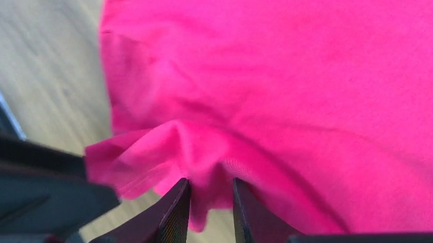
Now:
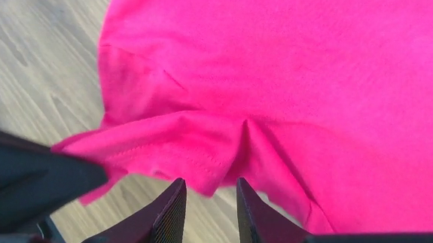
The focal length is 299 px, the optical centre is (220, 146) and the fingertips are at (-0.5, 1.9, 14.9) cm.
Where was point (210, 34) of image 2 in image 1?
[221, 15]
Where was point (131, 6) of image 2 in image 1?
out of view
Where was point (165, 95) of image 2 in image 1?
[173, 90]
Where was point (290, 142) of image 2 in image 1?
[318, 153]
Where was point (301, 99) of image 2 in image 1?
[335, 98]
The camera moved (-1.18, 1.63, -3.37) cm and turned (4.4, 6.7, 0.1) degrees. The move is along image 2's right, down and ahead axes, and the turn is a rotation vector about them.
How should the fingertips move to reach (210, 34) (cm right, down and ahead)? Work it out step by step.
Match in image 1: (221, 15)
Lens distortion: small
Without the rotation = (221, 15) rotated by (-4.4, -6.7, -0.1) degrees = (186, 41)
Parallax in x = 186 - 210 = -24 px
Pixels from centre = 186 - 220 = -34 px
Depth = (focal length · move right - pixels from centre · move ahead) / parallax = (299 · (-1.18) - (-34) · (-3.37)) / (-24) = (-352.82 - 114.58) / (-24) = -467.4 / (-24) = 19.5 cm
Right of the camera = (x - centre x) · depth / focal length = (210 - 220) · 19.5 / 299 = -0.7 cm
Down from the camera = (y - centre y) · depth / focal length = (34 - 146) · 19.5 / 299 = -7.3 cm
From the fingertips = (right, down, depth) - fingertips = (-0.7, -7.3, 19.5) - (-0.5, 1.9, 14.9) = (-0.2, -9.2, 4.6) cm
Is that point where the fingertips would close? no
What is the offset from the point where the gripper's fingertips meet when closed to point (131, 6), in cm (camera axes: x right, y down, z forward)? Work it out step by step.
Match in image 1: out of view, so can't triangulate
Depth by eye ≈ 22.4 cm
Right of the camera ≈ -6.8 cm
Down from the camera ≈ -10.6 cm
From the fingertips = (right, down, depth) - fingertips = (-6.8, -10.6, 22.4) - (-0.5, 1.9, 14.9) = (-6.3, -12.5, 7.5) cm
Is that point where the fingertips would close? no
